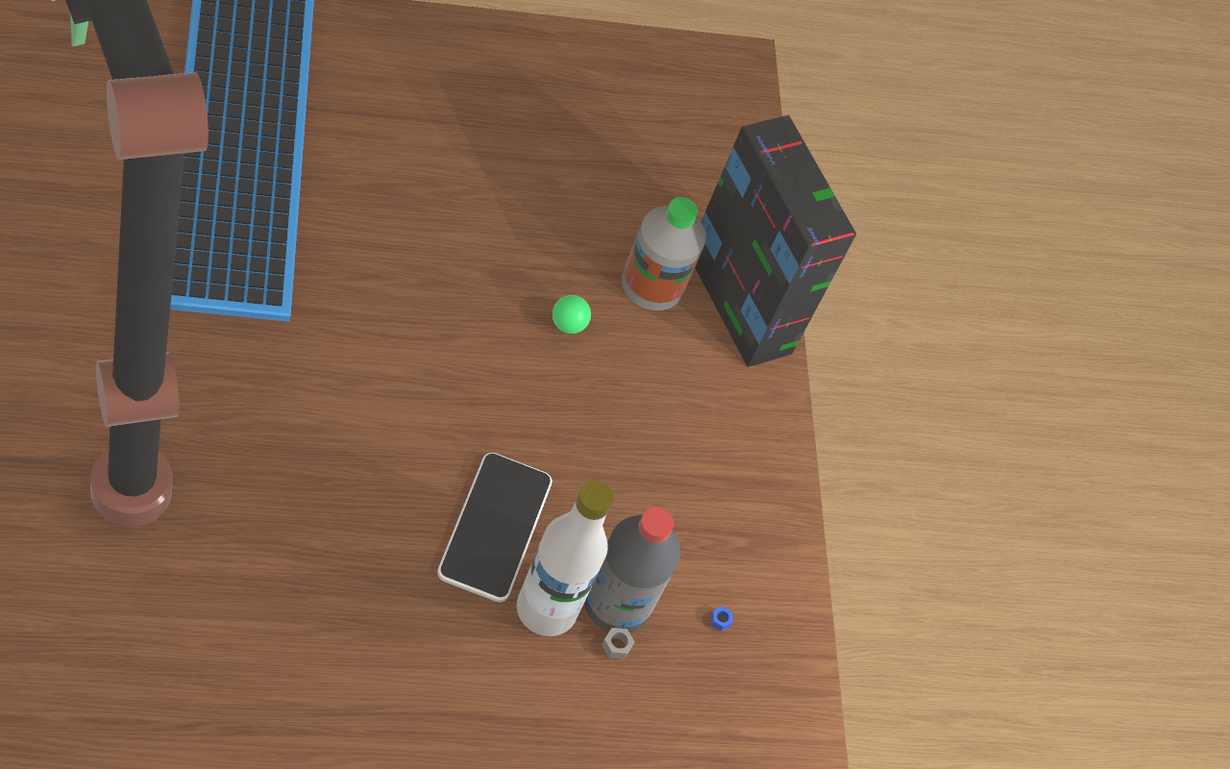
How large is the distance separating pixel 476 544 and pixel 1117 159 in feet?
6.640

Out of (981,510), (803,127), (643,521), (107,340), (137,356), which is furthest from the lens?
(803,127)

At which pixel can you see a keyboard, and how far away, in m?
(244, 159), 2.281 m

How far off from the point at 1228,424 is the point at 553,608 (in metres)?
1.839

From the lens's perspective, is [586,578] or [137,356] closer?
[137,356]

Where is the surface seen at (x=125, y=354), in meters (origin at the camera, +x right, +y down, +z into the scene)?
(-0.407, -0.025, 1.827)

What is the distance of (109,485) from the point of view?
6.689 feet

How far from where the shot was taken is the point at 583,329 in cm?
226.5

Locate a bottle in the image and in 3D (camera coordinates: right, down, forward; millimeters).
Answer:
(664, 255), at (50, -131, 2233)

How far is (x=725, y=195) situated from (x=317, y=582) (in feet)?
1.882

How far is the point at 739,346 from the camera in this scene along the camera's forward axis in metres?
2.306

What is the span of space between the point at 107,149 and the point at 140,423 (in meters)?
0.457

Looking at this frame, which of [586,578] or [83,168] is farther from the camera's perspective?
[83,168]

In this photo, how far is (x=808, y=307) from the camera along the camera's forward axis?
7.336 feet

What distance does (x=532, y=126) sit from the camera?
2406 millimetres

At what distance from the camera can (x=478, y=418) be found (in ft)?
7.222

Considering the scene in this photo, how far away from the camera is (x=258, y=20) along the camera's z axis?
2.378 metres

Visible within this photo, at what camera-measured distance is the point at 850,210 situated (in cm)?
360.7

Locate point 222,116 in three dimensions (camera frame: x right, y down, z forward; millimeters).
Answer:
(-412, -281, 2306)
